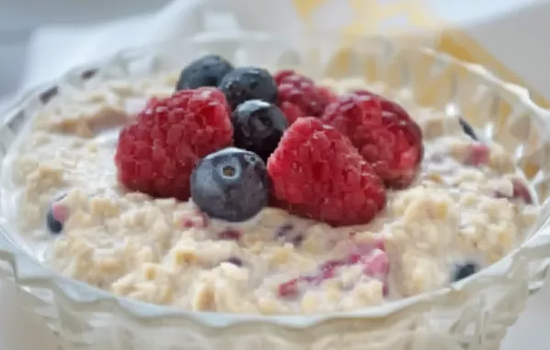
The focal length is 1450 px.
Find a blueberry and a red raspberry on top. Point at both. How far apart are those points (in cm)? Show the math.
Blueberry: pixel (230, 184), depth ≈ 26.1 cm
Red raspberry on top: pixel (324, 176), depth ≈ 26.2 cm
Difference across the image ≈ 1.7 cm
Depth difference = 26.2 - 26.1 = 0.1 cm
Distance = √(difference across the image² + depth difference²) = √(1.7² + 0.1²) = 1.7 cm
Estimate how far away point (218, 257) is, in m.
0.26
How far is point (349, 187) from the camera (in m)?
0.26
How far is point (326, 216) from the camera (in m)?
0.26
